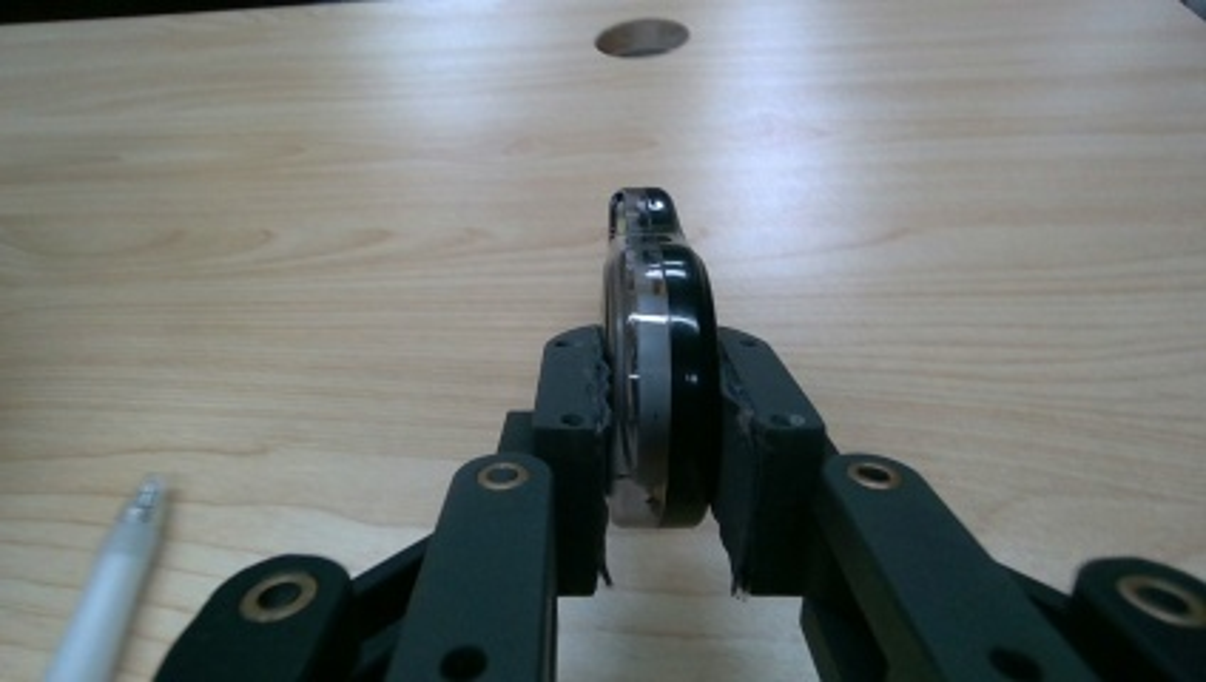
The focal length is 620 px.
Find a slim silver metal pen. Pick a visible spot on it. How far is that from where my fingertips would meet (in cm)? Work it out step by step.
Where the fingertips would meet: pixel (650, 376), depth ≈ 11.2 cm
Slim silver metal pen: pixel (89, 649), depth ≈ 13.2 cm
Ahead = object depth - fingertip depth = 13.2 - 11.2 = 2.0 cm
Right of the fingertips ≈ -11.9 cm
Down from the fingertips ≈ 6.0 cm
Total distance = sqrt(ahead^2 + right^2 + down^2) = sqrt(2.0^2 + (-11.9)^2 + 6.0^2) = 13.5 cm
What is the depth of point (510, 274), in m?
0.210
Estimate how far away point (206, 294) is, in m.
0.221
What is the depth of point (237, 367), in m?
0.195
